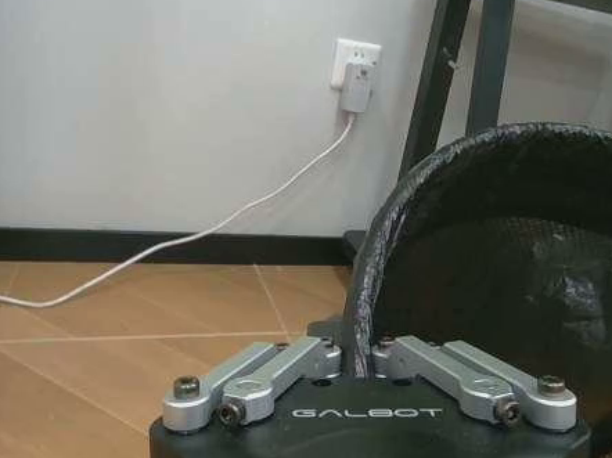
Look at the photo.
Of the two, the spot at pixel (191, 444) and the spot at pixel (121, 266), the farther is the spot at pixel (121, 266).
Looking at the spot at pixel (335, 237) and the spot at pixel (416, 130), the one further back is the spot at pixel (335, 237).
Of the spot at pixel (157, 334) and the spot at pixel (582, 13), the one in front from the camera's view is the spot at pixel (157, 334).
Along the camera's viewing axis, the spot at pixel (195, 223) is 39.0 inches out.
